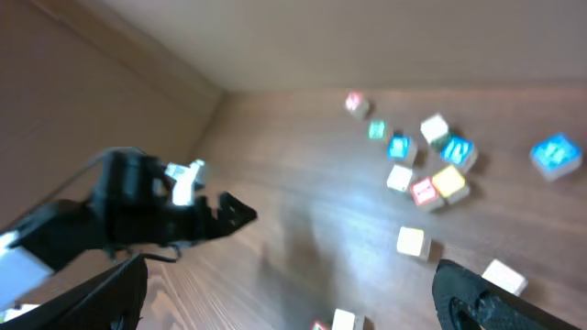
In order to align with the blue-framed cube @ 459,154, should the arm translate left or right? right
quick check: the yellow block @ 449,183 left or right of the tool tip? right
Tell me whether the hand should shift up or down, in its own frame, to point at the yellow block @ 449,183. down
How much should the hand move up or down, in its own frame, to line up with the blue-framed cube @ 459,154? down by 7.6 centimetres
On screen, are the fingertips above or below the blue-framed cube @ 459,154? below
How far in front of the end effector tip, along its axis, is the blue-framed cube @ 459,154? about 28.4 centimetres
